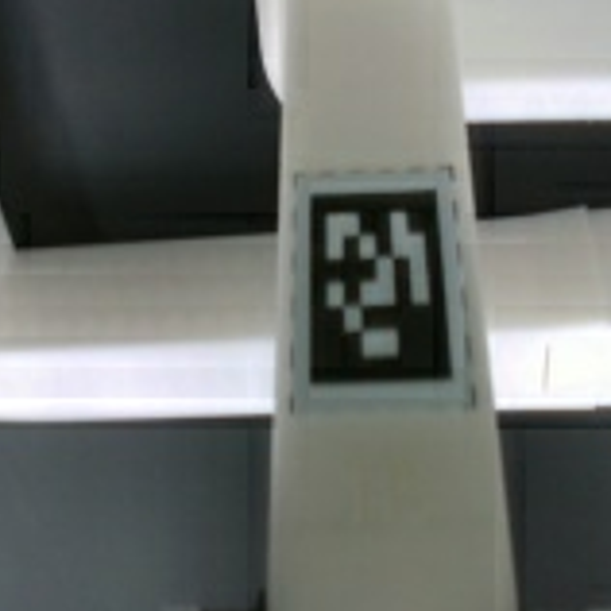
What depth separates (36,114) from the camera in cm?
20.9

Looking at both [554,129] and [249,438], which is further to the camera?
[249,438]

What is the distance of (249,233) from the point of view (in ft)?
0.71

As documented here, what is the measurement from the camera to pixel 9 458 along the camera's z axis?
28.9 centimetres

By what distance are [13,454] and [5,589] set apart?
0.07m

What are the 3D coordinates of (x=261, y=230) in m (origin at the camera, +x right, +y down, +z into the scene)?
(-0.015, -0.015, 0.215)

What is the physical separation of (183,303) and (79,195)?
0.152ft

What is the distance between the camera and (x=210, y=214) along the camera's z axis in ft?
0.71

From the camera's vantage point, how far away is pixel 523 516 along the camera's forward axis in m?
0.26

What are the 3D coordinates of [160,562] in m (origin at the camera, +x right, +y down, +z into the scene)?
(-0.072, 0.072, 0.307)

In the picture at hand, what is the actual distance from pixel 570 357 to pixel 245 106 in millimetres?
109

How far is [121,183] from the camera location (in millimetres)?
216

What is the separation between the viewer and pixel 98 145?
0.21 m

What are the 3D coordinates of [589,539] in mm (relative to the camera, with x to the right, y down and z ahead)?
(124, 57, 258)

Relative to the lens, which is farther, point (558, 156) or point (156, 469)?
point (156, 469)

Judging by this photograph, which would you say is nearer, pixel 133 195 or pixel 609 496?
pixel 133 195

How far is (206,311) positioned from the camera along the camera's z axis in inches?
7.96

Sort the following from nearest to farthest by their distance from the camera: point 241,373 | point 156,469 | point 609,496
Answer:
1. point 241,373
2. point 609,496
3. point 156,469

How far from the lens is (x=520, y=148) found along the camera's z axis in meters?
0.19

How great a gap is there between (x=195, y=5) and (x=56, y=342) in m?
0.08

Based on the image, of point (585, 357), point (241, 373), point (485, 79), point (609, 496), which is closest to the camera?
point (485, 79)

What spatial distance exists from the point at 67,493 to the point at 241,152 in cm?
14.9

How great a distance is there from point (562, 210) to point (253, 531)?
6.37 inches
